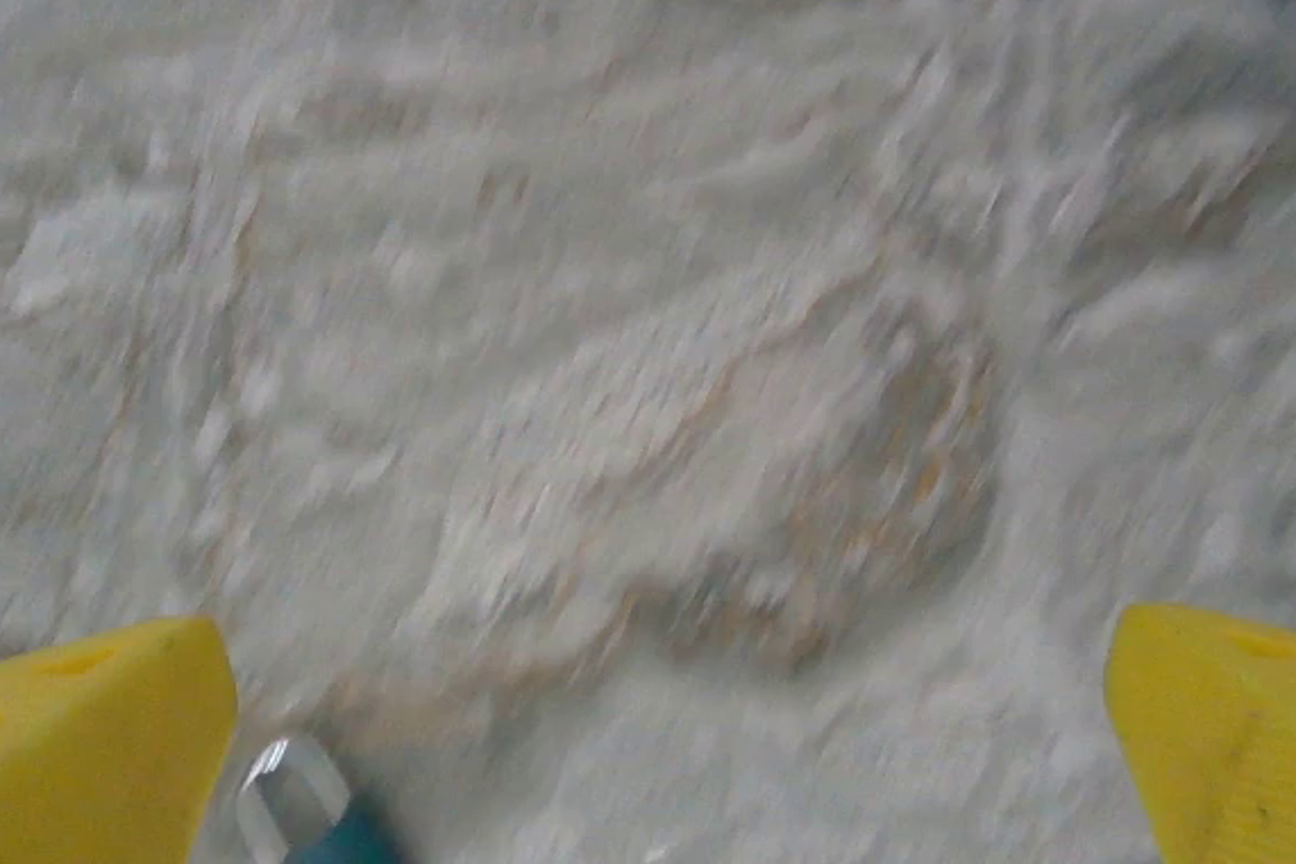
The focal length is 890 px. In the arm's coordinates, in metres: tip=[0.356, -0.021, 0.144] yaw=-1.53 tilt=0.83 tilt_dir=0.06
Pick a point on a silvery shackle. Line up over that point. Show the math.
Silvery shackle: at (280, 788)
Where the gripper would land: (684, 672)
Offset right in the picture ≈ -0.095 m
Offset up in the picture ≈ -0.024 m
Picture right, in the arm's axes = (cos(yaw), sin(yaw)) = (cos(-1.53), sin(-1.53)) = (0.041, -0.999)
Picture up, in the arm's axes = (-sin(yaw), cos(yaw)) = (0.999, 0.041)
Move = offset right · picture right + offset up · picture up = -0.095 · (0.041, -0.999) + (-0.024) · (0.999, 0.041) = (-0.028, 0.094) m
Target = tip + move = (0.356, -0.021) + (-0.028, 0.094) = (0.328, 0.073) m
Length of the move = √((-0.028)² + 0.094²) = 0.098 m
Lined up to begin with (within 0.02 m)? 0.098 ≥ 0.02, so no
